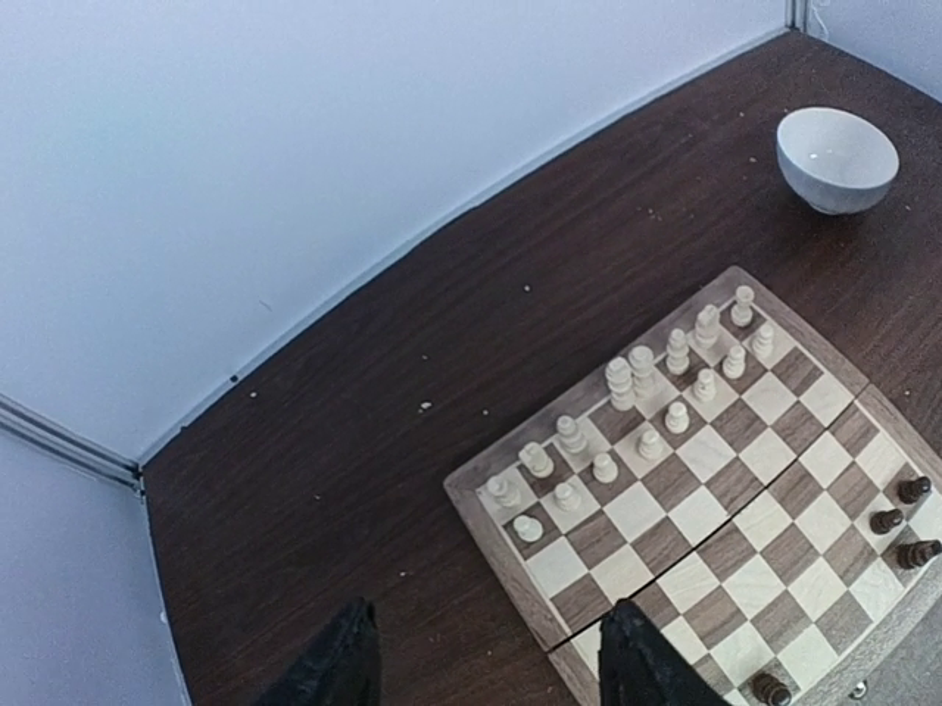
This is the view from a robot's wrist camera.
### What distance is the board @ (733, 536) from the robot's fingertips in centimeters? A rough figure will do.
approx. 24cm

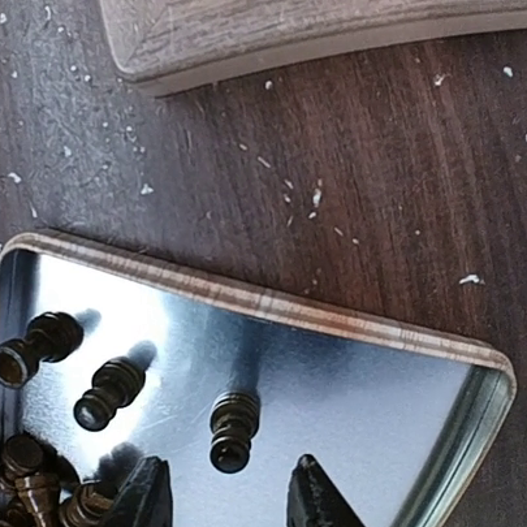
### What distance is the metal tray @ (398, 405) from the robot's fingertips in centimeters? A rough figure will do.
approx. 7cm

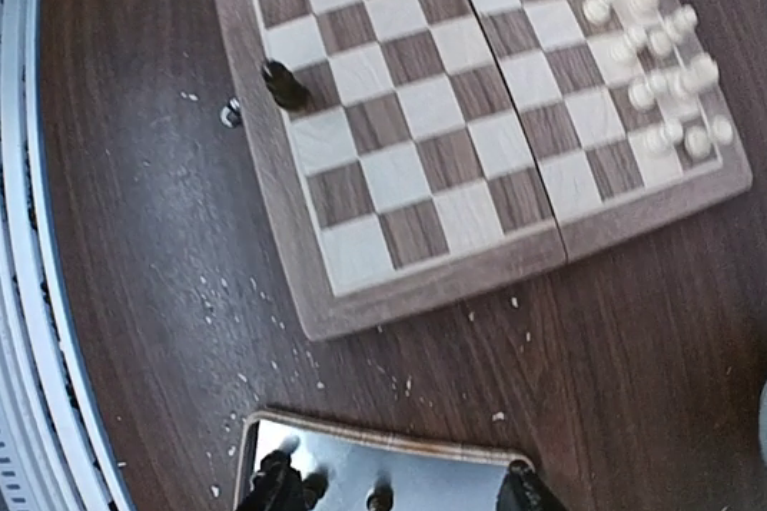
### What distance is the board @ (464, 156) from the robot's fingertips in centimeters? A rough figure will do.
approx. 19cm

